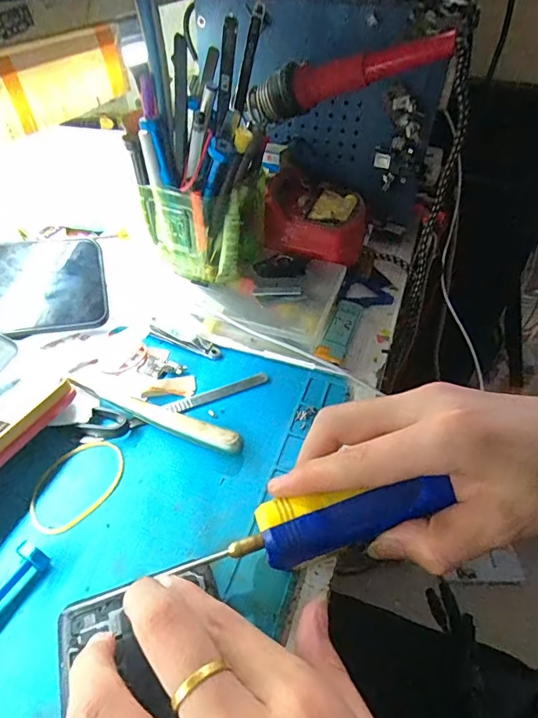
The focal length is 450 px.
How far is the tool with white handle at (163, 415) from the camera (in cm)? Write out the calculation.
Edge pixels: (68, 378), (242, 447)
True size ≈ 12.4 cm
Size in pixels = √((242 - 68)² + (447 - 378)²) = 187 px
Depth = focal length · true size / size in pixels = 450 · 12.4 / 187 = 29.8 cm
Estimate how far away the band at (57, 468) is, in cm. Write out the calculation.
Edge pixels: (34, 528), (117, 445)
True size ≈ 6.9 cm
Size in pixels = √((117 - 34)² + (528 - 445)²) = 117 px
Depth = focal length · true size / size in pixels = 450 · 6.9 / 117 = 26.5 cm
